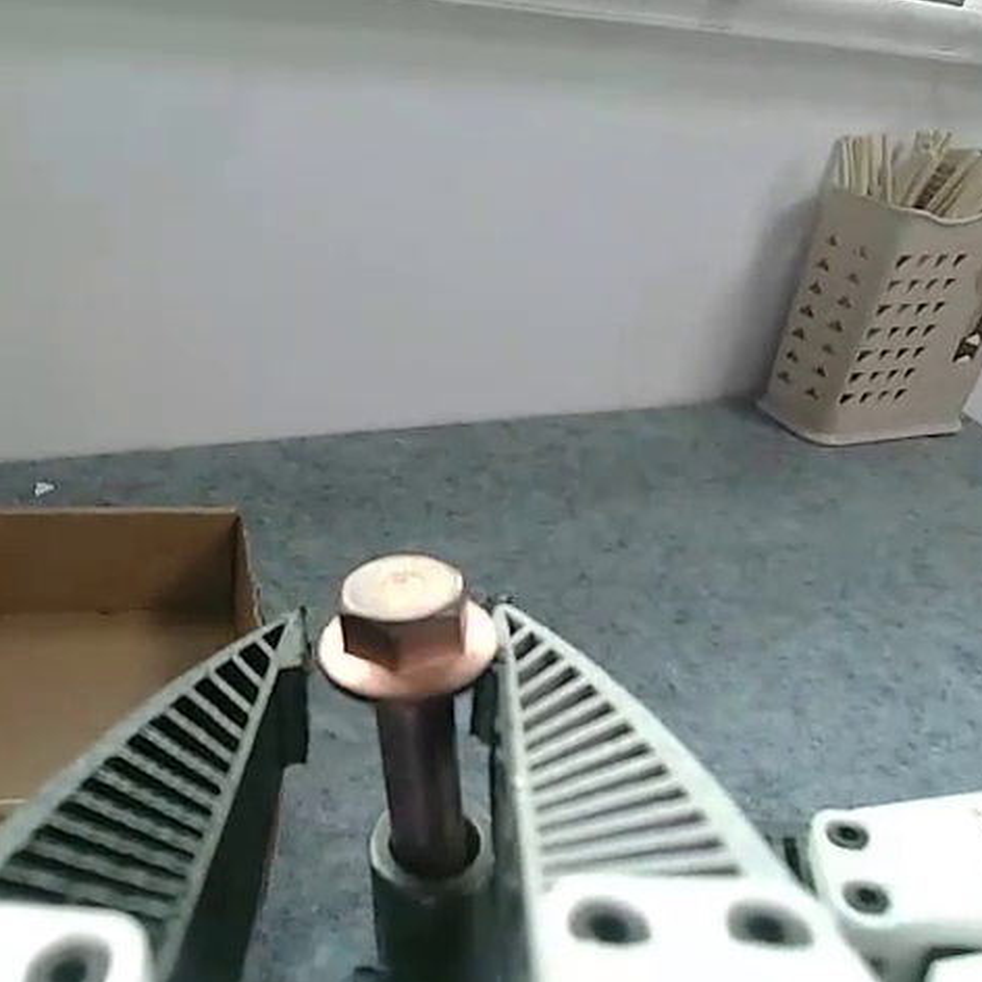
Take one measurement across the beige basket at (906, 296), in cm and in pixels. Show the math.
Real span ≈ 15.3 cm
Opposite edges: (860, 442), (931, 216)
Apparent span = √((931 - 860)² + (442 - 216)²) = 237 px
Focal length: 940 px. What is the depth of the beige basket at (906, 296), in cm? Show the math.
Depth = focal length × real span / apparent span = 940 × 15.3 / 237 = 60.7 cm
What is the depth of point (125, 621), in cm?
39.8
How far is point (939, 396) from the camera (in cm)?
64.8
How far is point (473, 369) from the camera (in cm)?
58.1
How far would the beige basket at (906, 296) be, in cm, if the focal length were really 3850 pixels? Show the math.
Depth = focal length × real span / apparent span = 3850 × 15.3 / 237 = 248.5 cm
